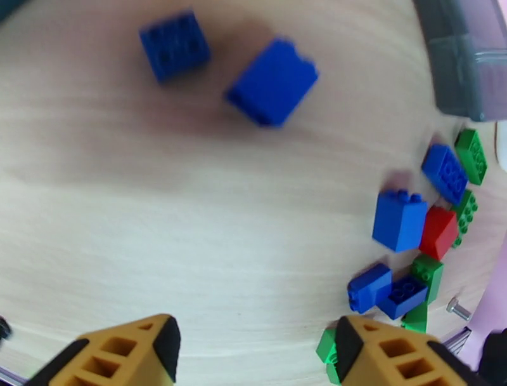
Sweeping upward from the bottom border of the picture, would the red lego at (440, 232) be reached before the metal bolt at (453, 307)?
No.
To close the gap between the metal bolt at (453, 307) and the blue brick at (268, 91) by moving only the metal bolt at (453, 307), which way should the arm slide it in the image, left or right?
Left.
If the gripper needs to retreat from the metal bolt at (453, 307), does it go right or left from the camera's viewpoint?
Left.
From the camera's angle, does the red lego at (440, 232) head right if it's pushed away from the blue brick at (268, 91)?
Yes.
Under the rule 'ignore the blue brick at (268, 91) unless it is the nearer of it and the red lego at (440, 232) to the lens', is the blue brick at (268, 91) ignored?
No.
